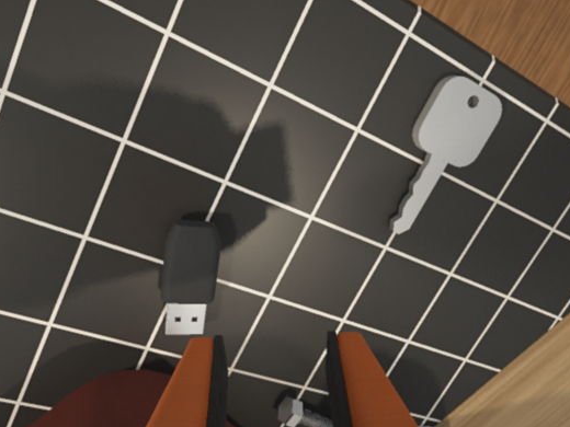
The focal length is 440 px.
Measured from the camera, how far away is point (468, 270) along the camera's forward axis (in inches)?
6.83

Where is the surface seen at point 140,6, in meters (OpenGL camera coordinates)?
(-0.037, 0.053, -0.111)

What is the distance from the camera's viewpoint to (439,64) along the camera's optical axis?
14.0cm

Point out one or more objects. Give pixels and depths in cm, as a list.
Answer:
- key (447, 138): 14.6 cm
- bolt (303, 416): 16.8 cm
- plug (190, 274): 13.4 cm

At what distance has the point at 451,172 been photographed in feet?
0.51

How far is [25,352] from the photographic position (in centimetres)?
13.5

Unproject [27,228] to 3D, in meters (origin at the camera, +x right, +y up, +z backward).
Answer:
(-0.073, -0.004, -0.123)

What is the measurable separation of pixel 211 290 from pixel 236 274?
12 mm

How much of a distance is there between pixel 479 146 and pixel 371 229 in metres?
0.04

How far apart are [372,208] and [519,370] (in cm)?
11.3

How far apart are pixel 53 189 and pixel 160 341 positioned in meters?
0.06

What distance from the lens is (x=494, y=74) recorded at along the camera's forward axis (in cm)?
14.7

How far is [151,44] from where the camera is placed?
4.53 inches

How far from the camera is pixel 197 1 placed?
0.376 ft

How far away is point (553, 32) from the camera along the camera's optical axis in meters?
1.23
